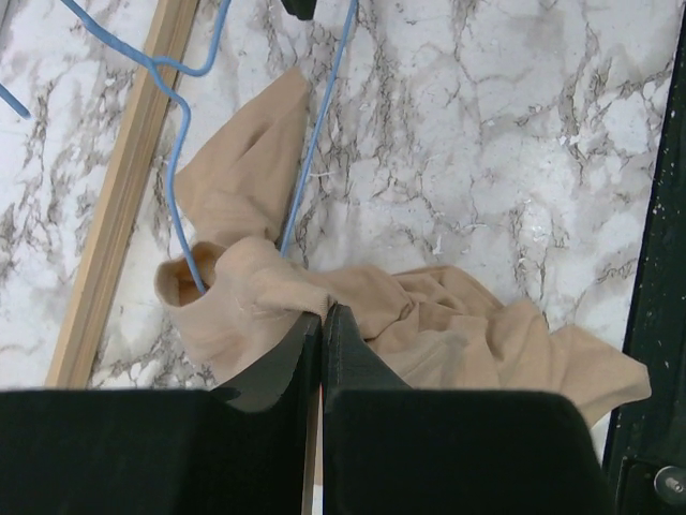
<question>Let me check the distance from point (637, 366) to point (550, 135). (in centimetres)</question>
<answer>about 21.6 cm</answer>
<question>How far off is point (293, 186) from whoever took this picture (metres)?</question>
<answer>about 0.418 m</answer>
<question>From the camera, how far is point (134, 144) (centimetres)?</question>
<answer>about 40.9 cm</answer>
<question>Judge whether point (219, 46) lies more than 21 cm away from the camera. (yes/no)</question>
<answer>yes</answer>
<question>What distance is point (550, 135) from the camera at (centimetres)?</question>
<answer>about 39.3 cm</answer>
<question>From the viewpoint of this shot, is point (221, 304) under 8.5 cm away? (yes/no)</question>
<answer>no</answer>
